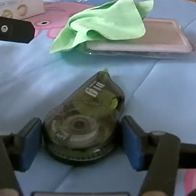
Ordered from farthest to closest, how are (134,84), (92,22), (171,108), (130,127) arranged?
(92,22) > (134,84) > (171,108) > (130,127)

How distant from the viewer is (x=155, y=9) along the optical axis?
37.3cm

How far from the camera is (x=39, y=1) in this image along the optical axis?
358mm

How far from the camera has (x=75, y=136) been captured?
12.9 centimetres

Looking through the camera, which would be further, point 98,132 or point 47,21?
point 47,21

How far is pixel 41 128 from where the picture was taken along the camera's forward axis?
133 mm

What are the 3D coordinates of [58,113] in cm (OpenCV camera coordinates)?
(-2.2, 0.9, 13.9)

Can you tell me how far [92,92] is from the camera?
153mm

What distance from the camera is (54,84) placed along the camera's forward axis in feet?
0.70

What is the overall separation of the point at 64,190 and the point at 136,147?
0.05 m

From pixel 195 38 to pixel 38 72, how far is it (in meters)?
0.18

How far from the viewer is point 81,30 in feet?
0.77

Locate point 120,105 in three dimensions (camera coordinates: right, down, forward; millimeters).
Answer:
(14, 4, 157)

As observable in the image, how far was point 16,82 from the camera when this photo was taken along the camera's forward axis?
0.22m

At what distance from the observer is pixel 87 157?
13.1cm

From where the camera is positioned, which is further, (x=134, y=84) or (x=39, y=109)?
(x=134, y=84)

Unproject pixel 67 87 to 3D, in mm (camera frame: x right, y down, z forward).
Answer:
(-25, -9, 209)

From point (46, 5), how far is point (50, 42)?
0.514ft

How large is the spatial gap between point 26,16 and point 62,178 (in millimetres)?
290

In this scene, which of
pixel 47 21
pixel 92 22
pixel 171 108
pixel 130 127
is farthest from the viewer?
pixel 47 21

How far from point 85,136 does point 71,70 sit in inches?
4.40

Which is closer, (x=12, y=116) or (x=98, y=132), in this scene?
(x=98, y=132)
